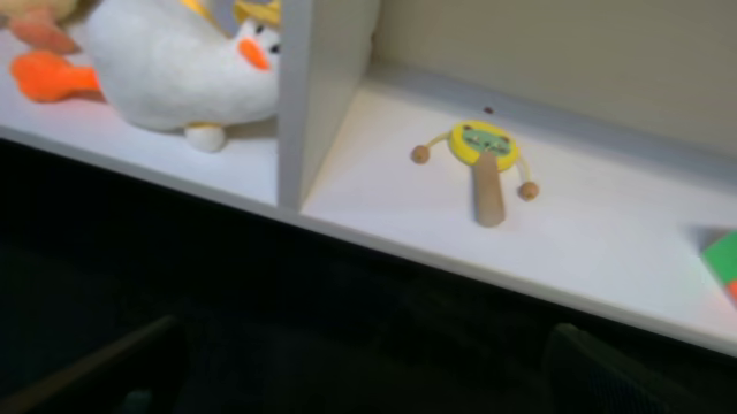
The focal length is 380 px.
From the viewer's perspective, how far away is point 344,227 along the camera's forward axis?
242 mm

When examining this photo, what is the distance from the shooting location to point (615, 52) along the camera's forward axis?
0.315 metres

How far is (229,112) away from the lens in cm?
23.6

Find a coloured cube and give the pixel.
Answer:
(722,259)

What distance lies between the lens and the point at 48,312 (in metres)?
0.237

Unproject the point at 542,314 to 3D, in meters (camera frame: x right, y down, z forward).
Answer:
(0.139, 0.083, 0.299)

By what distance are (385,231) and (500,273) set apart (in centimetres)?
8.0

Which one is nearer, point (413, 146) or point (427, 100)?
point (413, 146)

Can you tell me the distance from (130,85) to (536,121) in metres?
0.332

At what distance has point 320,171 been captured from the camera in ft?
0.871

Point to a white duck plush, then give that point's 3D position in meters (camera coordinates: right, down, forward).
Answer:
(173, 69), at (-0.114, -0.083, 0.218)

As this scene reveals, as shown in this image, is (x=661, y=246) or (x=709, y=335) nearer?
(x=709, y=335)

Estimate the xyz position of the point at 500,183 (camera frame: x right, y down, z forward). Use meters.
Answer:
(0.104, -0.022, 0.297)

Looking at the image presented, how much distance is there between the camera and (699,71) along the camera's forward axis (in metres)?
0.315

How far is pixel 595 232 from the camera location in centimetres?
28.6

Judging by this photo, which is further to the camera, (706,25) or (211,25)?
(706,25)

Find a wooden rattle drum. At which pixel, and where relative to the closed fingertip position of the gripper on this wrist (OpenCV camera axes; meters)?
(484,161), offset (0.093, -0.069, 0.207)

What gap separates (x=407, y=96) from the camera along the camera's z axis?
0.341 metres

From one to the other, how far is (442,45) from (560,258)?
0.207 metres

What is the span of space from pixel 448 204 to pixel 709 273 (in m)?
0.209
